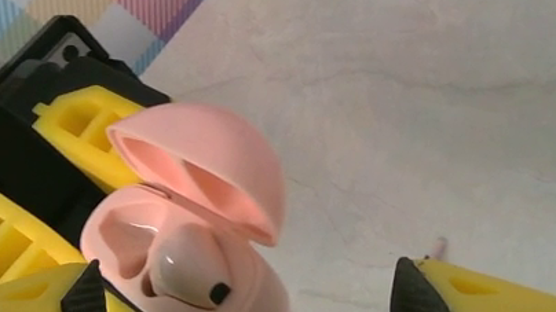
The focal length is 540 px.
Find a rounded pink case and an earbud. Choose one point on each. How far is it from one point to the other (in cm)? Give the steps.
Rounded pink case: pixel (209, 169), depth ≈ 9.5 cm
Earbud: pixel (187, 270), depth ≈ 9.9 cm
Difference across the image ≈ 2.0 cm
Depth difference = 9.9 − 9.5 = 0.4 cm
Total distance = √(difference across the image² + depth difference²) = √(2.0² + 0.4²) = 2.0 cm
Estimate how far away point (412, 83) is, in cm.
45.3
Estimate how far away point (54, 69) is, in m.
0.155
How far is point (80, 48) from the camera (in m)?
0.182
